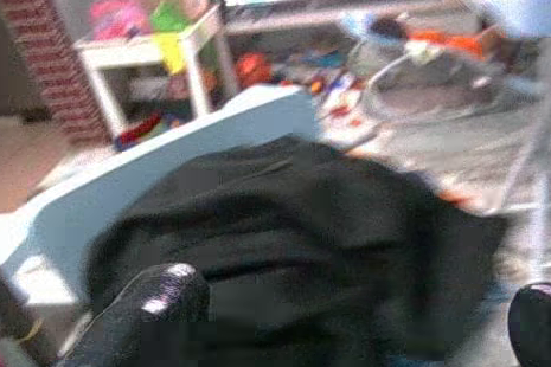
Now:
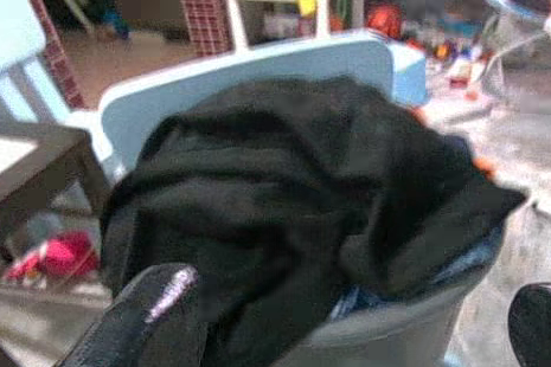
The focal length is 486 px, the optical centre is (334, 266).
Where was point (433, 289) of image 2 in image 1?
[467, 333]
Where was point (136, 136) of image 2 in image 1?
[77, 243]
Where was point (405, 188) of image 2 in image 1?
[411, 240]
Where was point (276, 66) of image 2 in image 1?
[206, 139]
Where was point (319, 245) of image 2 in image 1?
[354, 322]
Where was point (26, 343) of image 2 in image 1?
out of view
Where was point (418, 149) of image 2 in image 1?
[407, 198]
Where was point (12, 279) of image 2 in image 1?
out of view
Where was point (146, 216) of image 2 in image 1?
hidden
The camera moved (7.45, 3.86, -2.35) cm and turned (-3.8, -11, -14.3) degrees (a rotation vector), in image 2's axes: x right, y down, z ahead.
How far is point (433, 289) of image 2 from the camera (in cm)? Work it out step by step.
Same point in image 1: (467, 333)
Lens distortion: small
Without the rotation = (467, 333) rotated by (3.8, 11, 14.3) degrees = (553, 349)
Shift in x = 553 − 433 = 120 px
Pixels from centre = 553 − 334 = 219 px
Depth = (focal length × move right − pixels from centre × move ahead) / shift = (486 × 7.45 − 219 × (-2.35)) / 120 = (3620.7 − (-514.65)) / 120 = 4135.35 / 120 = 34.5 cm
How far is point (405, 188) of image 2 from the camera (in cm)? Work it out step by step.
Same point in image 1: (411, 240)
Lens distortion: small
Without the rotation = (411, 240) rotated by (3.8, 11, 14.3) degrees = (519, 239)
Shift in x = 519 − 405 = 114 px
Pixels from centre = 519 − 334 = 185 px
Depth = (focal length × move right − pixels from centre × move ahead) / shift = (486 × 7.45 − 185 × (-2.35)) / 114 = (3620.7 − (-434.75)) / 114 = 4055.45 / 114 = 35.6 cm
